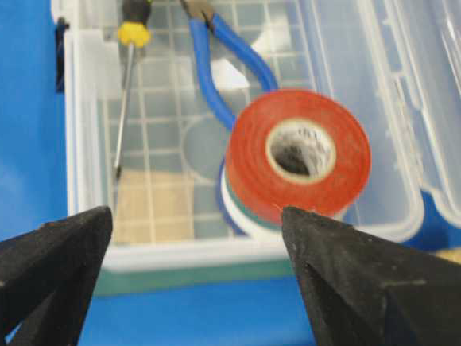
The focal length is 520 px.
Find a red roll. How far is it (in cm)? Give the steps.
Pixel: (287, 122)
Edge pixels: (226, 164), (369, 144)
Size in pixels = √((369 − 226)² + (164 − 144)²) = 144 px
Physical size ≈ 7.7 cm
Depth = focal length × physical size / size in pixels = 520 × 7.7 / 144 = 27.8 cm
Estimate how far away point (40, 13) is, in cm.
37.7
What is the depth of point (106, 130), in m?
0.349
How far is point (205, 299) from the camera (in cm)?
31.6
